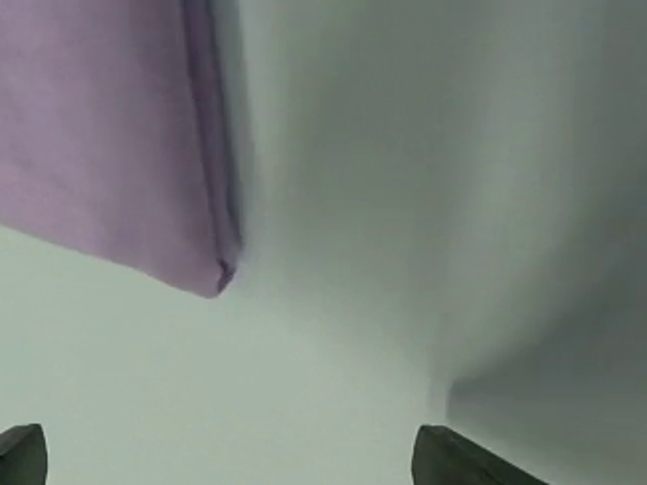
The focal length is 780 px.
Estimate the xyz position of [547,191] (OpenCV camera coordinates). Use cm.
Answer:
(3.2, -0.7, 12.1)

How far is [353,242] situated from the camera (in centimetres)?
14.8

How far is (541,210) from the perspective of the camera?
12.3 centimetres

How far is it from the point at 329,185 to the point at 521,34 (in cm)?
4.5

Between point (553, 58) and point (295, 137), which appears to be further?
point (295, 137)

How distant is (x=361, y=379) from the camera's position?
0.168m

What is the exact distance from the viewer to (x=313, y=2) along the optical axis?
12.7 cm

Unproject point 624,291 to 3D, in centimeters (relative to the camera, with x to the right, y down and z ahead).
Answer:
(4.4, 0.7, 12.2)

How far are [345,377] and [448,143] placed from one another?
0.064 meters

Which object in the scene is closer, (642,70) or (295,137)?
(642,70)

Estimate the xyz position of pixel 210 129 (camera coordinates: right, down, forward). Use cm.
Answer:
(-2.2, -2.2, 15.1)

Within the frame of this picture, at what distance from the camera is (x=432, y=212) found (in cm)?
13.4

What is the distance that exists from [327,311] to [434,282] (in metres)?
0.029

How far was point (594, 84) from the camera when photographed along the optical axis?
0.359 ft

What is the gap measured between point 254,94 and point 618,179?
2.46 inches

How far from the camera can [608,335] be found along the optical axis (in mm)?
128

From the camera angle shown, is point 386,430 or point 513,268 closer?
point 513,268

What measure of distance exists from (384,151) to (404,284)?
0.026m

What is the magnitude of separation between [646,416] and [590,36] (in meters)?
0.062

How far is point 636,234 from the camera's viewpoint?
0.117 metres

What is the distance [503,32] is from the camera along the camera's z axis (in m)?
0.113
